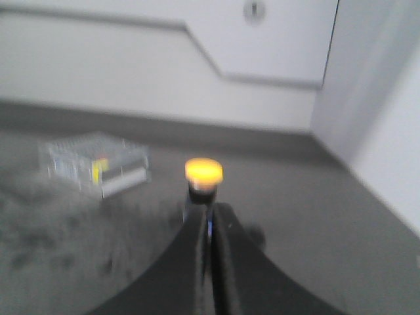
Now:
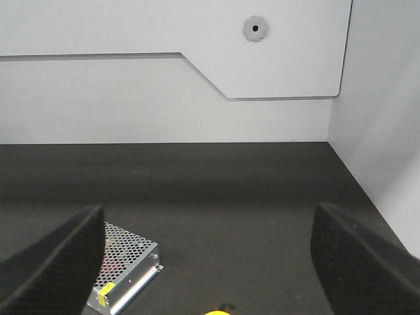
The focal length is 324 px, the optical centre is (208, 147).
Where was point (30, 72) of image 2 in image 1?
[44, 30]
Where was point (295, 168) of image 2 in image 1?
[278, 141]
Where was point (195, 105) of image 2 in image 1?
[192, 81]
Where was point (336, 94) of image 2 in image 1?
[320, 83]
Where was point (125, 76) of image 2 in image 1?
[131, 45]
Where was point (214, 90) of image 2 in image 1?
[212, 69]
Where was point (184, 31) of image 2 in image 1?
[191, 9]
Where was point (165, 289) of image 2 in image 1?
[152, 186]
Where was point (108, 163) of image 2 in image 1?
[104, 119]
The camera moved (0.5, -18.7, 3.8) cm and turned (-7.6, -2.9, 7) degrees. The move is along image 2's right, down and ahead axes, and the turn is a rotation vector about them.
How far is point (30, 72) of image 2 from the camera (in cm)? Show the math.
In image 1: (44, 30)
Lens distortion: small
With the camera's turn undone = (44, 30) rotated by (7.6, 2.9, -7) degrees = (40, 4)
Parallax in y = 4 - 72 = -68 px
Pixels from centre = 4 - 147 = -143 px
Depth = (focal length * move down - pixels from centre * move ahead) / parallax = (324 * (-18.7) - (-143) * 3.8) / (-68) = (-6058.8 - (-543.4)) / (-68) = -5515.4 / (-68) = 81.1 cm
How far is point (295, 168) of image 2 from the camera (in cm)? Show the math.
In image 1: (278, 141)
Lens distortion: small
With the camera's turn undone = (278, 141) rotated by (7.6, 2.9, -7) degrees = (292, 88)
Parallax in y = 88 - 168 = -80 px
Pixels from centre = 88 - 147 = -59 px
Depth = (focal length * move down - pixels from centre * move ahead) / parallax = (324 * (-18.7) - (-59) * 3.8) / (-80) = (-6058.8 - (-224.2)) / (-80) = -5834.6 / (-80) = 72.9 cm
